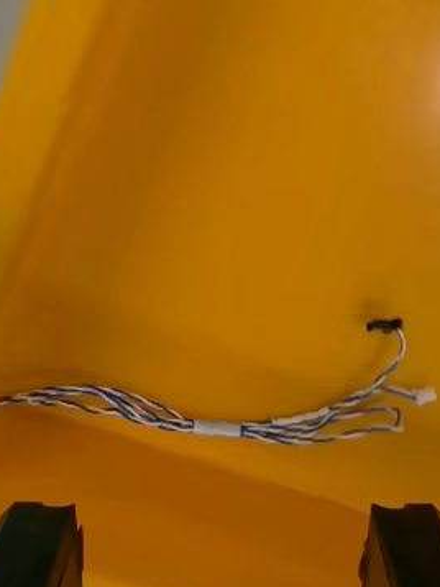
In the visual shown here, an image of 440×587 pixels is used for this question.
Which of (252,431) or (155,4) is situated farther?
(252,431)

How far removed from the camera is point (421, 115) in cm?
22.5

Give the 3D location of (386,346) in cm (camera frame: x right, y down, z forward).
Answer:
(6.6, 2.0, 26.2)

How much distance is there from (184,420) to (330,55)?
0.493 ft

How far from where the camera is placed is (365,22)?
21.1 cm

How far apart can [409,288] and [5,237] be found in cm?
15.4

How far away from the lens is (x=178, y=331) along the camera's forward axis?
0.25 m

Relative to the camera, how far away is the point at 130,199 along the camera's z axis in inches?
9.06

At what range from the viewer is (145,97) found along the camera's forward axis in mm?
216

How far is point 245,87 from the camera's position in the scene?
0.713 feet

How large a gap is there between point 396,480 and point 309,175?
142 millimetres

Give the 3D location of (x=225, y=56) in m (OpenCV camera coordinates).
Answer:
(0.002, -0.080, 0.213)

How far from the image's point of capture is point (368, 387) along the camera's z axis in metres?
0.27

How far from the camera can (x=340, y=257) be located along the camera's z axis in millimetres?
245

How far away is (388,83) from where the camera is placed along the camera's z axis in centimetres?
22.0

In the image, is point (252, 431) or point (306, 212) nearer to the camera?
point (306, 212)

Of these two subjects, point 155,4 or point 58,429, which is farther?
point 58,429

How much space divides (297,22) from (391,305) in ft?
0.37

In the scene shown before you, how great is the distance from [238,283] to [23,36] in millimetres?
125

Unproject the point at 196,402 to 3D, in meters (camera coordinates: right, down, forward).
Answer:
(-0.009, 0.042, 0.265)

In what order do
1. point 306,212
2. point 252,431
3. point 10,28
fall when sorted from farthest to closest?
point 252,431, point 306,212, point 10,28

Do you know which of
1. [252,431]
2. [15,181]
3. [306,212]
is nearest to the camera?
[15,181]

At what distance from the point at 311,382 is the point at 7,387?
11.8 centimetres
